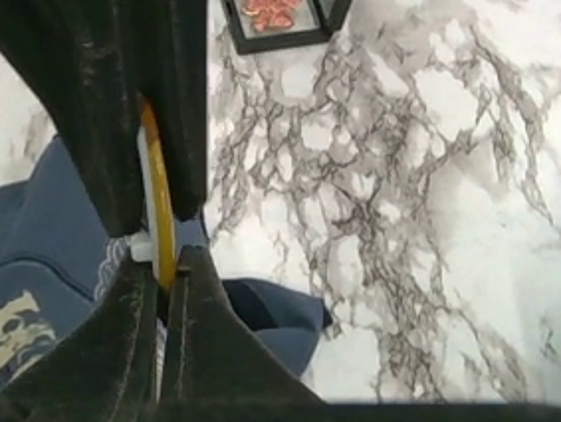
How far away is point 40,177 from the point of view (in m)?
0.430

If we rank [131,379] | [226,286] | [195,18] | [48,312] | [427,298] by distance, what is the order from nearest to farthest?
[131,379]
[195,18]
[48,312]
[226,286]
[427,298]

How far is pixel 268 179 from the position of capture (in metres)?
0.500

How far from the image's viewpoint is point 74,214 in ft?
1.371

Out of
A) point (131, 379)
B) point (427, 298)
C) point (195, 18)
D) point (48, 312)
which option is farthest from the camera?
point (427, 298)

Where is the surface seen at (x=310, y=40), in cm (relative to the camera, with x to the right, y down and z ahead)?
(2.0, -12.0, 54.8)

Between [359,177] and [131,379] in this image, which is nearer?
[131,379]

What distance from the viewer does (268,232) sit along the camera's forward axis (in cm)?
48.5

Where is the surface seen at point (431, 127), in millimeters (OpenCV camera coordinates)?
(101, -57, 537)

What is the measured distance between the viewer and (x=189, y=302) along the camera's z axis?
112mm

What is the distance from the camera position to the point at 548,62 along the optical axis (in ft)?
1.890

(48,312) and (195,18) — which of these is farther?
(48,312)

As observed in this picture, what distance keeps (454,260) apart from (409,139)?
0.286ft

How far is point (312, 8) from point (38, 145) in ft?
0.711

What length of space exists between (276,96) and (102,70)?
415 mm

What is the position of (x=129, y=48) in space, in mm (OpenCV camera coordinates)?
(-24, -25, 119)

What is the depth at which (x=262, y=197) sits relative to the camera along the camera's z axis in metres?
0.495

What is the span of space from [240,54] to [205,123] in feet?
1.372

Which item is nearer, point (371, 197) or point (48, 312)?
point (48, 312)

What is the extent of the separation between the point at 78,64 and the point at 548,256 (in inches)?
17.41

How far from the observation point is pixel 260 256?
1.567 feet

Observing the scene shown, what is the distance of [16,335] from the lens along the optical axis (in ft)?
1.189

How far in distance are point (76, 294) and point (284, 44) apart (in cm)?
24.6
